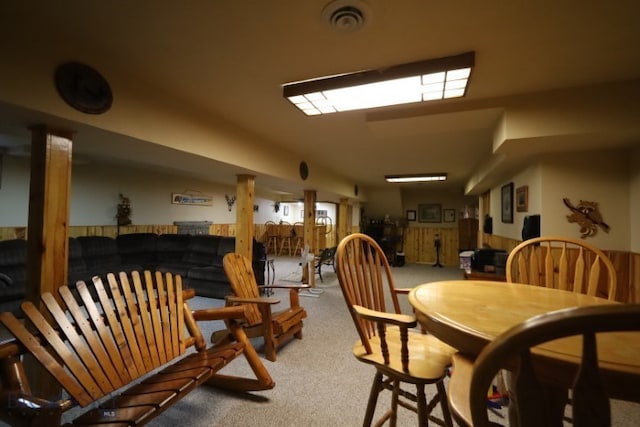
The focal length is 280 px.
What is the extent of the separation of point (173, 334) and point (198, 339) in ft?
0.52

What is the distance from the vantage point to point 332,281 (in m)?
5.83

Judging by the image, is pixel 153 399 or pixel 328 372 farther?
pixel 328 372

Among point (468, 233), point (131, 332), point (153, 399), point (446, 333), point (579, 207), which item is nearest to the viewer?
point (446, 333)

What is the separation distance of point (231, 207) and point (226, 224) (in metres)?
0.54

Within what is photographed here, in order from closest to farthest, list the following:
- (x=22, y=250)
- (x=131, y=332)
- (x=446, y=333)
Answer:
(x=446, y=333), (x=131, y=332), (x=22, y=250)

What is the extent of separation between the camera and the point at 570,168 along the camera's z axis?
253cm

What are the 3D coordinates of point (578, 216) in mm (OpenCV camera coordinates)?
(2321, 27, 2477)

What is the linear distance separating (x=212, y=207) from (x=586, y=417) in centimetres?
781

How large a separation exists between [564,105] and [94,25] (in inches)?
117

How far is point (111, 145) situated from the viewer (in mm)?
2139

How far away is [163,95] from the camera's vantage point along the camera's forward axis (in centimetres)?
211

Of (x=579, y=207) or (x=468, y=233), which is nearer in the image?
(x=579, y=207)

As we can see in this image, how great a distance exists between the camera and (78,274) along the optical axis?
12.9ft

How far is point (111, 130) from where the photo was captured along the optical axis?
1.77 m

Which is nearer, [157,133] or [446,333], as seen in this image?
[446,333]

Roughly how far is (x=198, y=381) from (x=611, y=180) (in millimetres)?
3534

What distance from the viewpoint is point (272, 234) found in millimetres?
9945

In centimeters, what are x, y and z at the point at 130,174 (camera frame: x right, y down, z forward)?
(-383, -79, 558)

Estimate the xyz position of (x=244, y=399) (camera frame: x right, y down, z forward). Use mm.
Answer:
(-523, 1288, 1910)

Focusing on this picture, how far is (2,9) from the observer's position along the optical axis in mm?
1305

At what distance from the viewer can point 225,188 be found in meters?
7.89

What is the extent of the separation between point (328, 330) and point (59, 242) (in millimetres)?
2513
